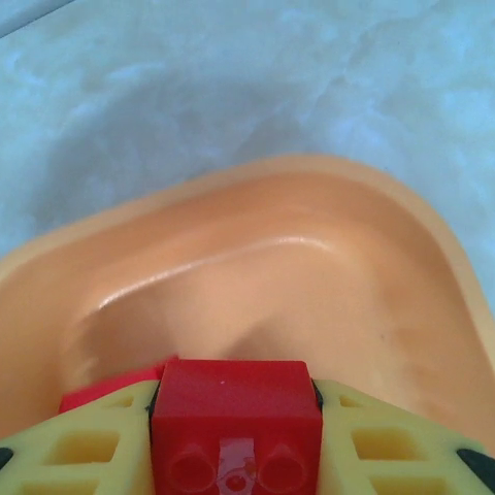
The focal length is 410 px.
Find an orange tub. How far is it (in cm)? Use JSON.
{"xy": [307, 258], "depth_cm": 17.6}
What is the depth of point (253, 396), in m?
0.07
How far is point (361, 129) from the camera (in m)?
0.19
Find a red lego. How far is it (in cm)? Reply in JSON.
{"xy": [236, 425], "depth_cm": 6.5}
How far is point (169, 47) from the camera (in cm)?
19.9
